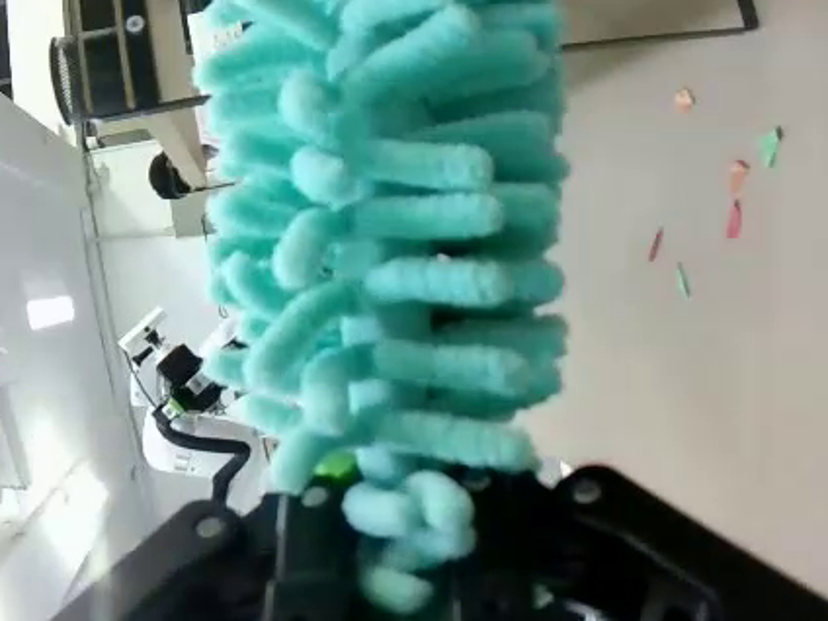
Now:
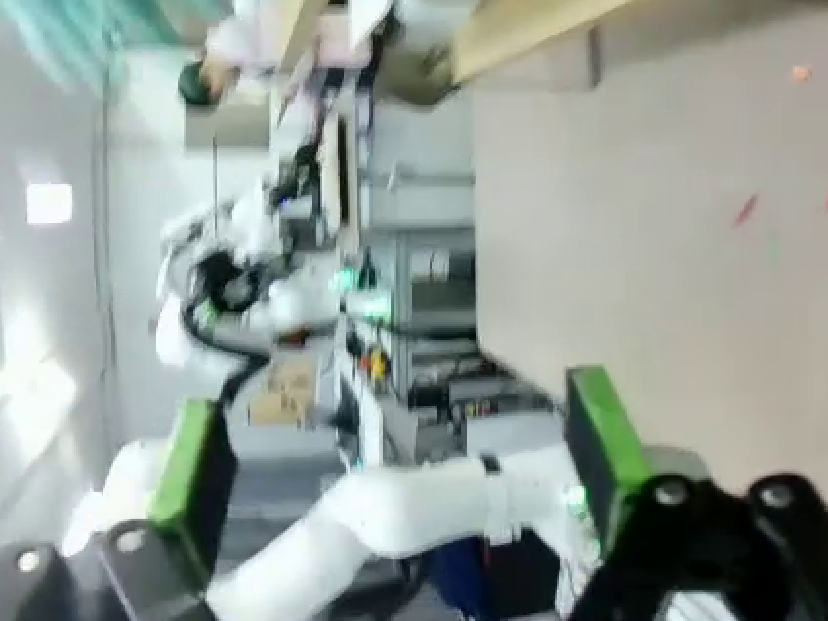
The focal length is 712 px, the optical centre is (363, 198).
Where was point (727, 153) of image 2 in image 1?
[636, 188]
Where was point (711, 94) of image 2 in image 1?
[612, 131]
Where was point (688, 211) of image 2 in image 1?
[615, 248]
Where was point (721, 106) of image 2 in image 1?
[623, 142]
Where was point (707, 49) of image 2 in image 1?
[601, 88]
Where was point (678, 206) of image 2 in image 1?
[606, 243]
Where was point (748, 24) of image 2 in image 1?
[631, 58]
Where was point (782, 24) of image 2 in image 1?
[659, 53]
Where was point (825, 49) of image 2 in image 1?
[702, 73]
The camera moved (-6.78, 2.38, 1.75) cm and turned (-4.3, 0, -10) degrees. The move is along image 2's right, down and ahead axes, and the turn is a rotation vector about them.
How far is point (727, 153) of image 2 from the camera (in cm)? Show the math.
Match in image 1: (636, 188)
Lens distortion: too large to triangulate
Depth by eye ≈ 48.6 cm
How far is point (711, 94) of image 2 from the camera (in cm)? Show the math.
Match in image 1: (612, 131)
Lens distortion: too large to triangulate
Depth by eye ≈ 50.0 cm
